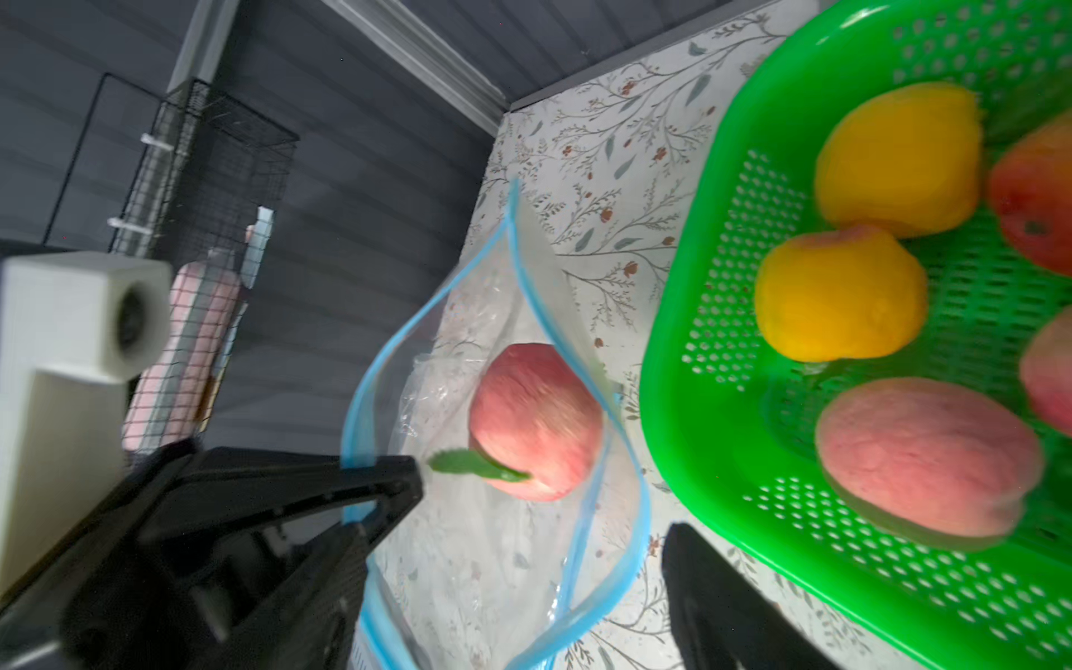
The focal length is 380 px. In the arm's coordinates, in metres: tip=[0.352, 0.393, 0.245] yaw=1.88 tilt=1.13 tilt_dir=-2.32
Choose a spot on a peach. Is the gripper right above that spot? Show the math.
Peach: pixel (924, 452)
Spot straight below the gripper: (717, 533)
Error right in the picture ≈ 0.076 m
Error up in the picture ≈ 0.029 m
Picture right, in the arm's axes = (cos(yaw), sin(yaw)) = (cos(1.88), sin(1.88)) = (-0.304, 0.953)
Picture up, in the arm's axes = (-sin(yaw), cos(yaw)) = (-0.953, -0.304)
Move = error right · picture right + error up · picture up = 0.076 · (-0.304, 0.953) + 0.029 · (-0.953, -0.304) = (-0.051, 0.064) m
Target = tip + move = (0.352, 0.393) + (-0.051, 0.064) = (0.301, 0.457) m
Length of the move = √((-0.051)² + 0.064²) = 0.082 m
Lined up (within 0.02 m)? 0.082 ≥ 0.02, so no
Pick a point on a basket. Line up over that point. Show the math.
Basket: pixel (846, 49)
Spot straight below the gripper: (717, 533)
Error right in the picture ≈ 0.109 m
Error up in the picture ≈ 0.213 m
Picture right, in the arm's axes = (cos(yaw), sin(yaw)) = (cos(1.88), sin(1.88)) = (-0.304, 0.953)
Picture up, in the arm's axes = (-sin(yaw), cos(yaw)) = (-0.953, -0.304)
Move = error right · picture right + error up · picture up = 0.109 · (-0.304, 0.953) + 0.213 · (-0.953, -0.304) = (-0.236, 0.039) m
Target = tip + move = (0.352, 0.393) + (-0.236, 0.039) = (0.116, 0.432) m
Length of the move = √((-0.236)² + 0.039²) = 0.239 m
Lined up already (within 0.02 m)? 0.239 ≥ 0.02, so no
